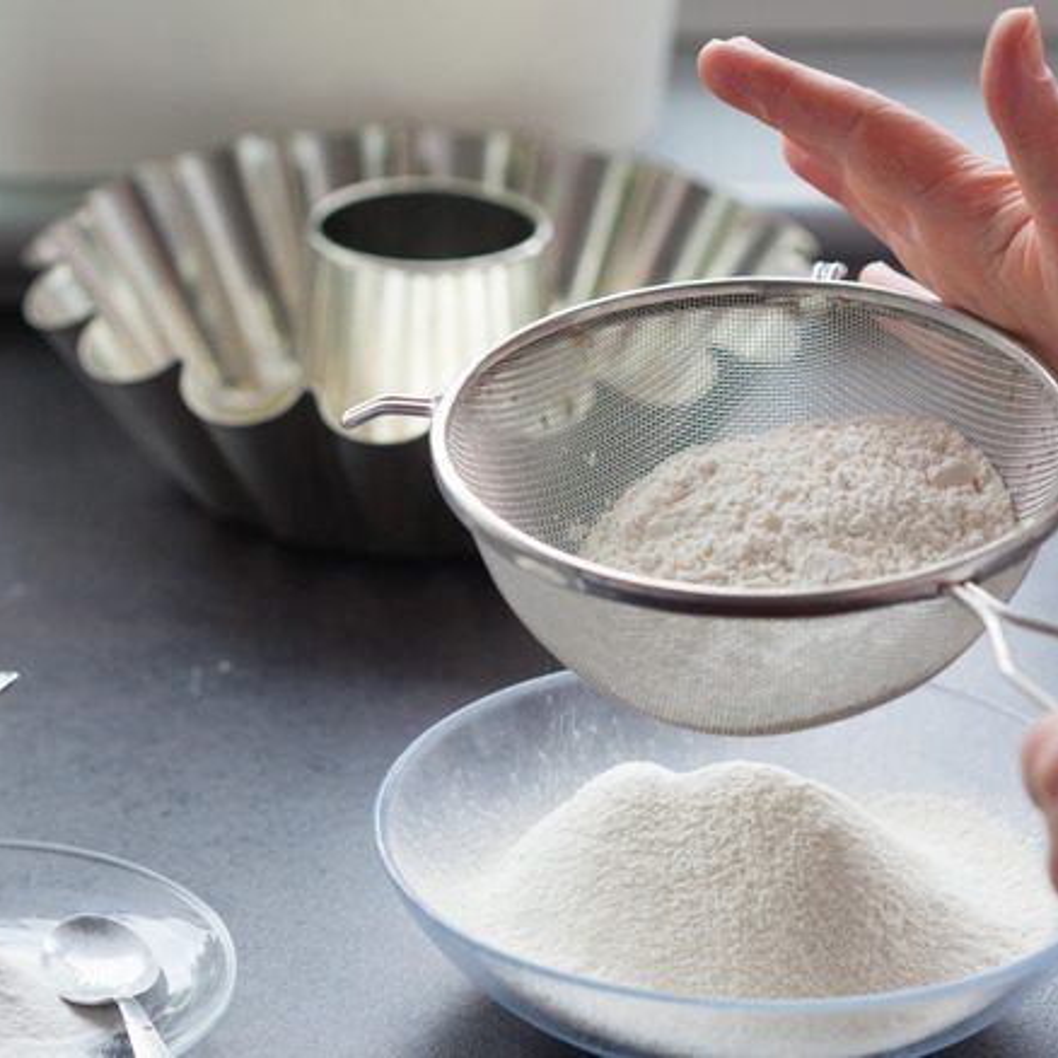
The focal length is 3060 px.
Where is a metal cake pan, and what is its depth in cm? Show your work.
Position in the image: (235, 305)
Opposite edges: (68, 363), (786, 218)
Size in the image = sqrt((786 - 68)^2 + (363 - 218)^2) = 732 px
Physical size: about 25.1 cm
Distance = focal length * physical size / size in the image = 3060 * 25.1 / 732 = 104.9 cm
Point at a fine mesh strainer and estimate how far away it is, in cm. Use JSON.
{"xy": [737, 387], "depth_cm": 83.7}
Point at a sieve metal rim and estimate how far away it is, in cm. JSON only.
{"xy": [737, 595], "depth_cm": 71.5}
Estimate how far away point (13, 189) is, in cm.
112.5
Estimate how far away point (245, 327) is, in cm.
106.9
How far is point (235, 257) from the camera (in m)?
1.078
